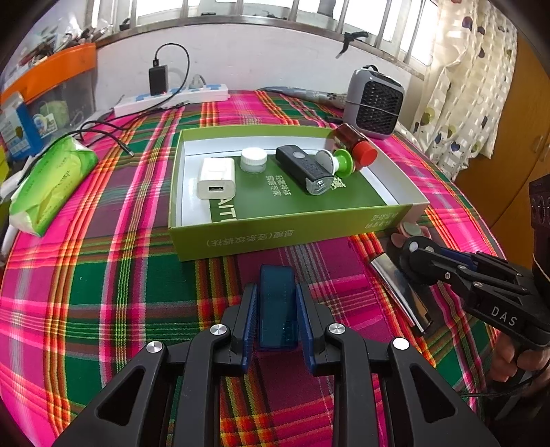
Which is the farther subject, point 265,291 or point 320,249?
point 320,249

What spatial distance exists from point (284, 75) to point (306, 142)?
14.50 inches

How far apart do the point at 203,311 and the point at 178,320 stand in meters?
0.017

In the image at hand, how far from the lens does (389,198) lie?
0.737 feet

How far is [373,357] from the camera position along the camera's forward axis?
62 mm

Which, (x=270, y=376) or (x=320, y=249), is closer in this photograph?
(x=270, y=376)

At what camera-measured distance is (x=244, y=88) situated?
1.511 feet

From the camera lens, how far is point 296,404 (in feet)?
0.302

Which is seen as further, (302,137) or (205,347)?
(302,137)

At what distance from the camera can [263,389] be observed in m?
0.096

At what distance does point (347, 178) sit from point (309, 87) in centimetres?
43.2

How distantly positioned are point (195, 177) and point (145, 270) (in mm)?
105

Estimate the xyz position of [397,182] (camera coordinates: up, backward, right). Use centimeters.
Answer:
(6.1, -21.8, 14.7)

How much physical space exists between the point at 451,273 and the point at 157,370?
177 mm

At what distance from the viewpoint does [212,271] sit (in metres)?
0.139

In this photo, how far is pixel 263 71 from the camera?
434 millimetres

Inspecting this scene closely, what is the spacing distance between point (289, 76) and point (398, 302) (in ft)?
1.892

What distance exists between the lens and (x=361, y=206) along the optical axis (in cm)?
20.5

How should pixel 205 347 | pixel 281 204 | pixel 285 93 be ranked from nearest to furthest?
1. pixel 205 347
2. pixel 281 204
3. pixel 285 93

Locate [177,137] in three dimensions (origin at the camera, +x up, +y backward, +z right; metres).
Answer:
(0.131, -0.244, -0.131)

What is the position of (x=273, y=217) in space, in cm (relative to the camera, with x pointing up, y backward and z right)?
(1.0, -12.8, 0.0)

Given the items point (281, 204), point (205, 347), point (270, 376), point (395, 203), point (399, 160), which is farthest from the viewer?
point (399, 160)

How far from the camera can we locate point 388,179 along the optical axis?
0.758ft
